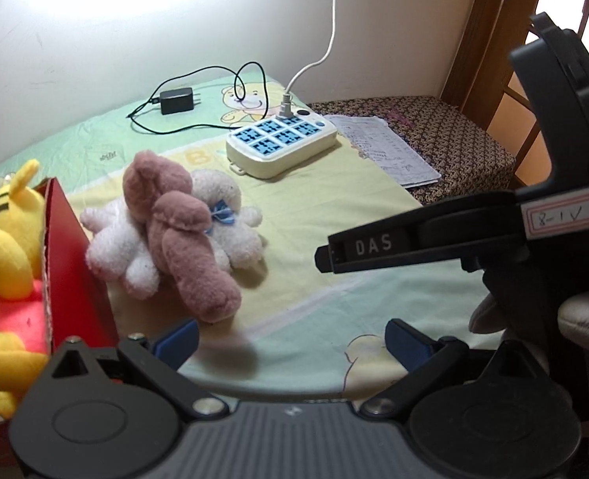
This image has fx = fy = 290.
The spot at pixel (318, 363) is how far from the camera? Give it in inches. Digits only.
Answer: 9.5
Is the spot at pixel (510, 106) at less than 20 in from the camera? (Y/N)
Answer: N.
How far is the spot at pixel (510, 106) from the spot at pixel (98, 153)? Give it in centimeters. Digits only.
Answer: 147.0
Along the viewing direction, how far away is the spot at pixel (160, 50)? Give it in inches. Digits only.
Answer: 18.6
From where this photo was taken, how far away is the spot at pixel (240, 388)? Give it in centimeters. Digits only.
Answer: 22.0
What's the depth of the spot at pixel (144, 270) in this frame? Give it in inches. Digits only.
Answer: 8.3
